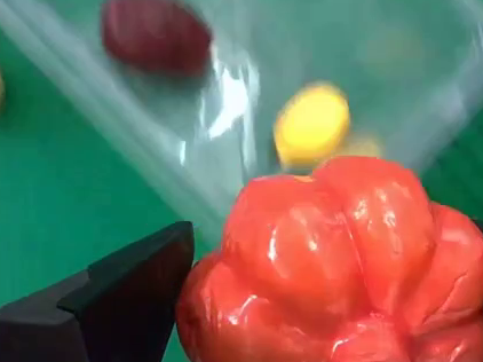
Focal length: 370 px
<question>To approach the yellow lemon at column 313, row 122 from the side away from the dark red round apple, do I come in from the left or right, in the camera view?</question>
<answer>right</answer>
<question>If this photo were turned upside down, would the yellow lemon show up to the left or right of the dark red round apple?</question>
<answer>left</answer>
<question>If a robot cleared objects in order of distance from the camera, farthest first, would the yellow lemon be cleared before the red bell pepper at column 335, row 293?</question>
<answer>yes</answer>
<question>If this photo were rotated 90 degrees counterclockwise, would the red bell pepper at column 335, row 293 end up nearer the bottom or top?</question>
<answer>top</answer>
